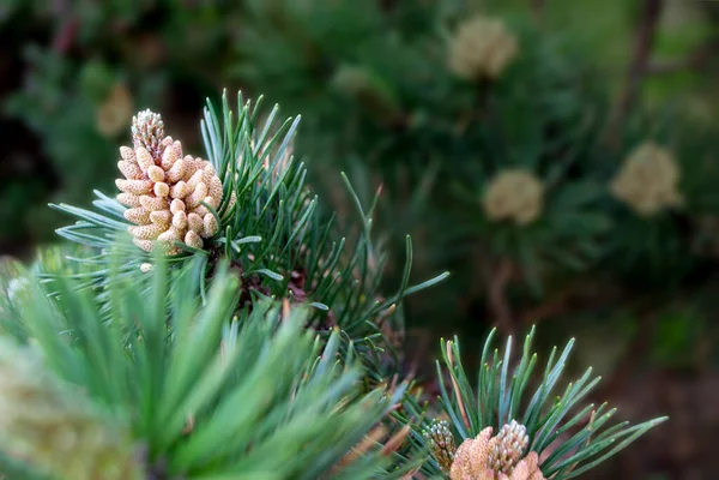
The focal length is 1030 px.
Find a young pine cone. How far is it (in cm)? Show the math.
Location: (165, 189)
Endpoints: (136, 117), (191, 246)
Apparent size = √((191 − 136)² + (246 − 117)²) = 140 px
True size ≈ 4.4 cm
Depth = focal length × true size ÷ apparent size = 1030 × 4.4 ÷ 140 = 32.4 cm
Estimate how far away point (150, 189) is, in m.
0.32
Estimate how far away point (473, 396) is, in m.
0.33
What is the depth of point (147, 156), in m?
0.32
